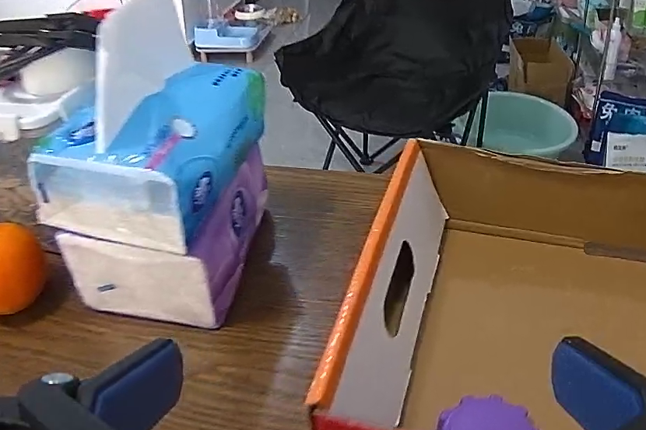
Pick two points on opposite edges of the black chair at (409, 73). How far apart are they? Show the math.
Actual size: about 52.7 cm
Endpoints: (276, 55), (491, 85)
Apparent size = sqrt((491 - 276)^2 + (85 - 55)^2) = 217 px
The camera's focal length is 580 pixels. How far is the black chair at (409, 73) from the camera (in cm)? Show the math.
Depth = focal length * actual size / apparent size = 580 * 52.7 / 217 = 140.9 cm
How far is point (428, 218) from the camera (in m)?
0.381
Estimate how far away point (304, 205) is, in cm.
44.6
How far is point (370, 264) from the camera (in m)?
0.287
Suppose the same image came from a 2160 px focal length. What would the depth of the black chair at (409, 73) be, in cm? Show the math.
Depth = focal length * actual size / apparent size = 2160 * 52.7 / 217 = 524.6 cm
